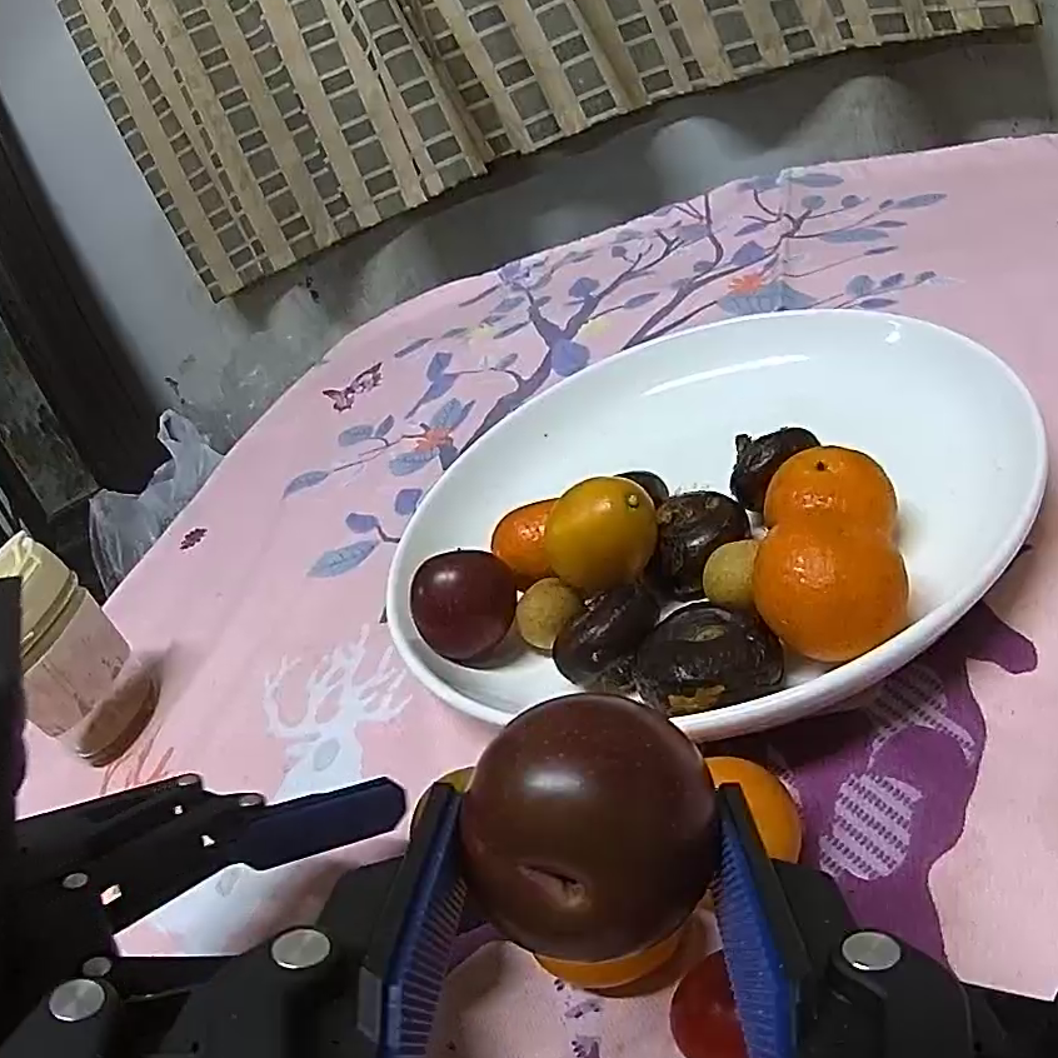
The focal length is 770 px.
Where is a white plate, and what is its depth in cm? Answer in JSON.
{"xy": [959, 383], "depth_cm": 27.2}
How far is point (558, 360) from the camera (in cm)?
49.5
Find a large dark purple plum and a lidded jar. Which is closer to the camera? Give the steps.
Large dark purple plum: pixel (584, 833), depth ≈ 10.3 cm
Lidded jar: pixel (83, 684), depth ≈ 34.7 cm
Compare the depths: 10.3 < 34.7
Answer: large dark purple plum
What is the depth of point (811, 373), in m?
0.337
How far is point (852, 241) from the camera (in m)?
0.468
